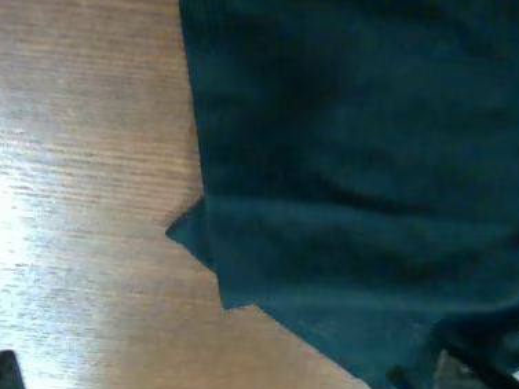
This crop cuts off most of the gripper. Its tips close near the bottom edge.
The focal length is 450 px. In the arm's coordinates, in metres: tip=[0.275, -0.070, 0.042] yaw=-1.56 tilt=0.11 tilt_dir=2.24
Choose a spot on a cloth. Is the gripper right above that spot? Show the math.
Cloth: at (434, 102)
Where the gripper would land: (244, 240)
Error right in the picture ≈ 0.048 m
Error up in the picture ≈ 0.044 m
Picture right, in the arm's axes = (cos(yaw), sin(yaw)) = (cos(-1.56), sin(-1.56)) = (0.011, -1.000)
Picture up, in the arm's axes = (-sin(yaw), cos(yaw)) = (1.000, 0.011)
Move = error right × picture right + error up × picture up = 0.048 × (0.011, -1.000) + 0.044 × (1.000, 0.011) = (0.045, -0.048) m
Target = tip + move = (0.275, -0.070) + (0.045, -0.048) = (0.320, -0.118) m
Distance to move = √(0.045² + (-0.048)²) = 0.066 m
Lined up (within 0.02 m)? 0.066 ≥ 0.02, so no
